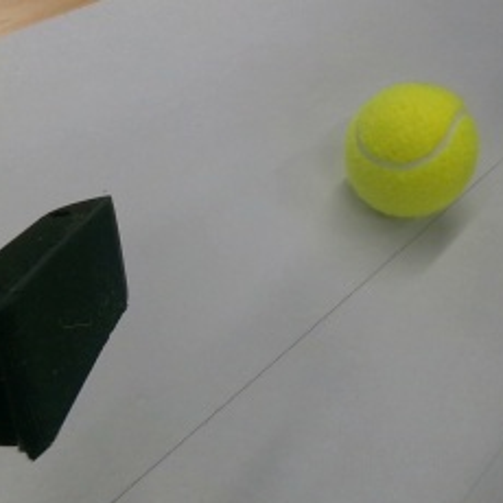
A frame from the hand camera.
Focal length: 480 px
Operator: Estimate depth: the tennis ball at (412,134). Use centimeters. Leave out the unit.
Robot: 21.0
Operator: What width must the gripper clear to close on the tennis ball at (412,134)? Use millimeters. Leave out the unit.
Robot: 62
